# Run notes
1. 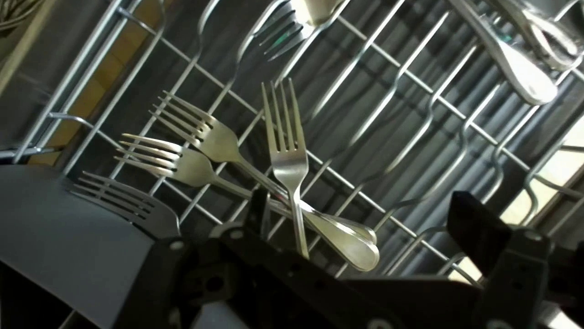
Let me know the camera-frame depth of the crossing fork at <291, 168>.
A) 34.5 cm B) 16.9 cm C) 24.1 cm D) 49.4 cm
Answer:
C) 24.1 cm
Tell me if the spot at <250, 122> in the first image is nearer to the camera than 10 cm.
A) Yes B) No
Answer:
B) No
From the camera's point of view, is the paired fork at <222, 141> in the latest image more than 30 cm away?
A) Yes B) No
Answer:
B) No
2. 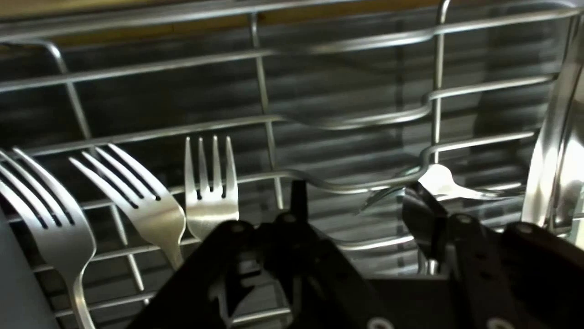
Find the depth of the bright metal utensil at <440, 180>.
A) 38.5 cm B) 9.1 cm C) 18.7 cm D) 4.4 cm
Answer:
C) 18.7 cm
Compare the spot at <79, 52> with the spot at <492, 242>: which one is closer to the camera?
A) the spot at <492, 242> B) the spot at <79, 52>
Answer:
A) the spot at <492, 242>
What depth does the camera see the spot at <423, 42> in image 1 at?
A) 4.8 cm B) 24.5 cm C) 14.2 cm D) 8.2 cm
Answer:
B) 24.5 cm
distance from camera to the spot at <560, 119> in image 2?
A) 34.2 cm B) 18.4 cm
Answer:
B) 18.4 cm
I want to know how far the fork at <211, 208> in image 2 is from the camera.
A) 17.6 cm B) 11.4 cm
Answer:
A) 17.6 cm
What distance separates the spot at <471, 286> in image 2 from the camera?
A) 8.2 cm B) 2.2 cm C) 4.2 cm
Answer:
A) 8.2 cm
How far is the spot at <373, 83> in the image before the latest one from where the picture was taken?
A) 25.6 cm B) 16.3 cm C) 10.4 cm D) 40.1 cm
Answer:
A) 25.6 cm
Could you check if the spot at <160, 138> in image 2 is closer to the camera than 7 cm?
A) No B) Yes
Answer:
A) No
